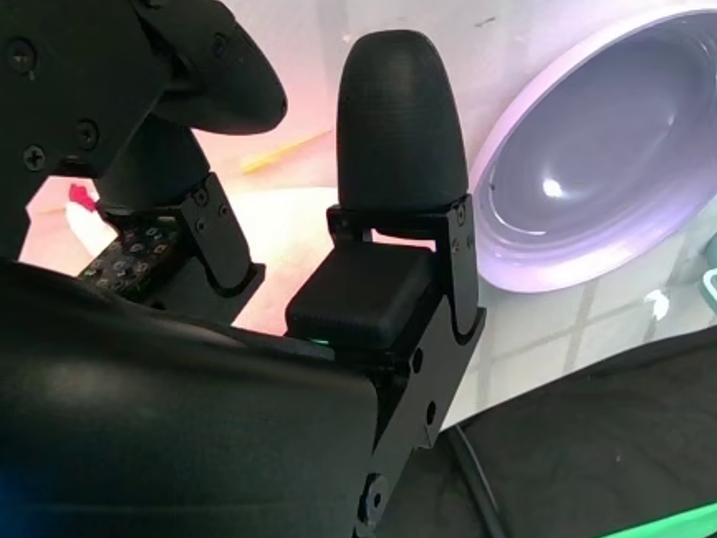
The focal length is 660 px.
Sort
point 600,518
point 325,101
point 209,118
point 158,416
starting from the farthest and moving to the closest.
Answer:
1. point 600,518
2. point 325,101
3. point 209,118
4. point 158,416

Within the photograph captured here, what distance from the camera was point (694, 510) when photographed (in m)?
0.792

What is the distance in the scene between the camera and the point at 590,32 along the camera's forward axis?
0.303 meters

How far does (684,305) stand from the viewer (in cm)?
56.6

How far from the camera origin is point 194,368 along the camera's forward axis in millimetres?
69

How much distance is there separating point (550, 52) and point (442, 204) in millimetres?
207

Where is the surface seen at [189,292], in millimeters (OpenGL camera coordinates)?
(-33, -4, -132)

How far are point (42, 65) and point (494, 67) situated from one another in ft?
0.832

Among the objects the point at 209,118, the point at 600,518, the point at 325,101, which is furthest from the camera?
the point at 600,518

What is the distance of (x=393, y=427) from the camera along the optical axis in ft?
0.351

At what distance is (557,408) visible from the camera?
2.761ft

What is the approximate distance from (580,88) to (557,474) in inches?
22.93

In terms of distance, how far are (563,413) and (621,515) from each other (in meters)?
0.136

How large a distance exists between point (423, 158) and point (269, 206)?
16.8cm

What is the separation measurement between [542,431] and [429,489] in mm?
169

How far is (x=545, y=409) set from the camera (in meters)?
0.837

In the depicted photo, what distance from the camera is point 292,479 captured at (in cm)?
7.9

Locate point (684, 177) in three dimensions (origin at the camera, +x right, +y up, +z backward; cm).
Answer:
(20.1, 5.6, -38.9)

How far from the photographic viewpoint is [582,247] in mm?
409

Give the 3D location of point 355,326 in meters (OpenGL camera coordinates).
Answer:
(0.000, -0.010, -0.112)

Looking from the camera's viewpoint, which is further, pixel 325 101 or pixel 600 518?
pixel 600 518

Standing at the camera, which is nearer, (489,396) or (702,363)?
(489,396)

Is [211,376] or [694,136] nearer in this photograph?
[211,376]
